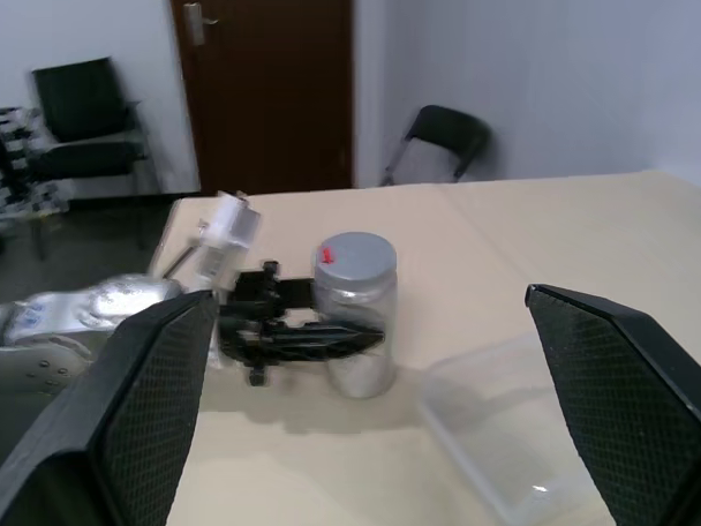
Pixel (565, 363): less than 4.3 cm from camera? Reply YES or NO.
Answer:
NO.
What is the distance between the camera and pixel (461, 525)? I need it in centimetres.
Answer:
~26.0 cm.
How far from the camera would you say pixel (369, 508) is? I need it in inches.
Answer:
~10.6 in.
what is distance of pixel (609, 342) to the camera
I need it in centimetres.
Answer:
~7.5 cm.
